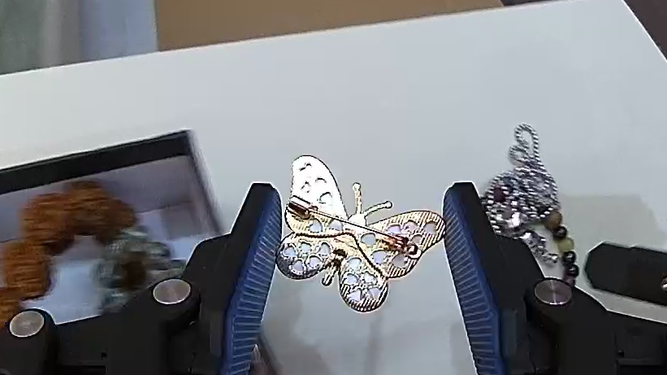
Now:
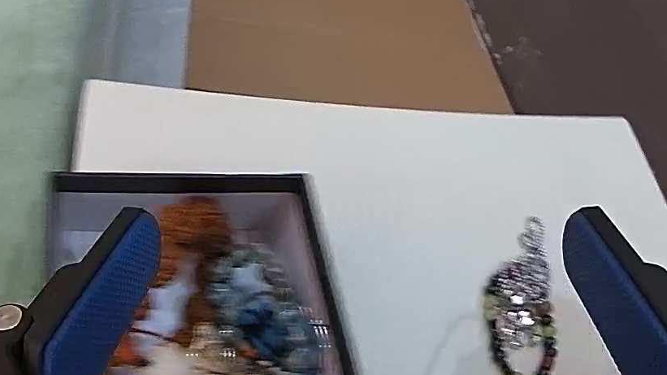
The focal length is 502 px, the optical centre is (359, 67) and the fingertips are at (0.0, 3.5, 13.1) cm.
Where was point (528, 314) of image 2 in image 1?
[530, 234]
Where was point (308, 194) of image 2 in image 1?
[193, 153]
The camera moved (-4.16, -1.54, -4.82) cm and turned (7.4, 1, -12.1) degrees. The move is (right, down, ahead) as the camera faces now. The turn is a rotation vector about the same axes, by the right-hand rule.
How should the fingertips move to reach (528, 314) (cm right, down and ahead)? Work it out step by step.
Same point in image 1: (530, 234)
Lens distortion: too large to triangulate
Estimated depth ≈ 25.9 cm
Right of the camera ≈ 10.0 cm
Down from the camera ≈ 14.6 cm
Offset = (right, down, depth) − fingertips = (10.0, 14.6, 25.9) − (0.0, 3.5, 13.1) = (10.0, 11.1, 12.8) cm
Would the fingertips close on that exact spot? no
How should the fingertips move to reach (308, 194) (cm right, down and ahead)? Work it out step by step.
Same point in image 1: (193, 153)
Lens distortion: small
Without the rotation = (193, 153) rotated by (-7.4, -1, 12.1) degrees = (157, 182)
Disparity in x = 157 − 308 = -151 px
Pixels from centre = 157 − 359 = -202 px
Depth = (focal length × move right − pixels from centre × move ahead) / disparity = (502 × (-4.16) − (-202) × (-4.82)) / (-151) = (-2088.32 − 973.64) / (-151) = -3061.96 / (-151) = 20.3 cm
Right of the camera ≈ -2.1 cm
Down from the camera ≈ 5.3 cm
Offset = (right, down, depth) − fingertips = (-2.1, 5.3, 20.3) − (0.0, 3.5, 13.1) = (-2.1, 1.8, 7.2) cm
Would the fingertips close on that exact spot? no
